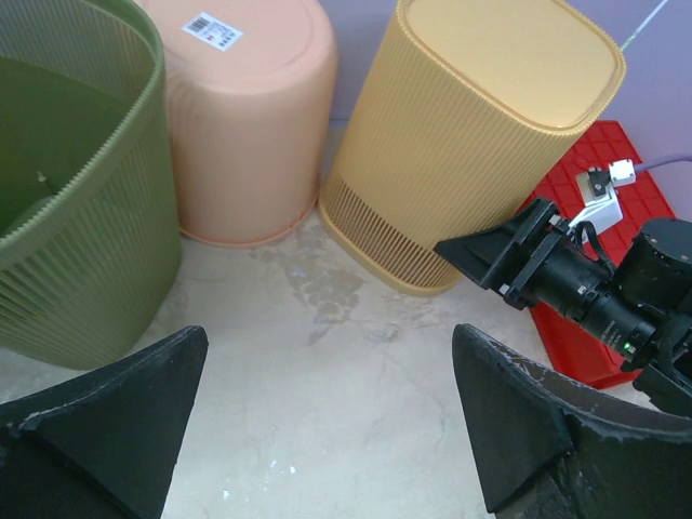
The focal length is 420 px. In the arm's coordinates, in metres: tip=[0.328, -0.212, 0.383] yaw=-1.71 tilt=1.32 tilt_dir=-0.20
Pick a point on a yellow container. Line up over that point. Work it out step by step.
Yellow container: pixel (481, 91)
Spot straight below the gripper: (269, 436)
Gap right in the picture ≈ 0.135 m
Gap up in the picture ≈ 0.235 m
Picture right, in the arm's axes = (cos(yaw), sin(yaw)) = (cos(-1.71), sin(-1.71)) = (-0.139, -0.990)
Picture up, in the arm's axes = (-sin(yaw), cos(yaw)) = (0.990, -0.139)
Move = gap right × picture right + gap up × picture up = 0.135 × (-0.139, -0.990) + 0.235 × (0.990, -0.139) = (0.214, -0.166) m
Target = tip + move = (0.328, -0.212) + (0.214, -0.166) = (0.542, -0.378) m
Length of the move = √(0.214² + (-0.166)²) = 0.271 m
Already lined up (within 0.02 m)? 0.271 ≥ 0.02, so no
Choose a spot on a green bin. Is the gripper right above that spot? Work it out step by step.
Green bin: pixel (90, 240)
Spot straight below the gripper: (269, 436)
Gap right in the picture ≈ -0.134 m
Gap up in the picture ≈ 0.089 m
Picture right, in the arm's axes = (cos(yaw), sin(yaw)) = (cos(-1.71), sin(-1.71)) = (-0.139, -0.990)
Picture up, in the arm's axes = (-sin(yaw), cos(yaw)) = (0.990, -0.139)
Move = gap right × picture right + gap up × picture up = -0.134 × (-0.139, -0.990) + 0.089 × (0.990, -0.139) = (0.107, 0.120) m
Target = tip + move = (0.328, -0.212) + (0.107, 0.120) = (0.435, -0.092) m
Length of the move = √(0.107² + 0.120²) = 0.161 m
Lined up (within 0.02 m)? 0.161 ≥ 0.02, so no
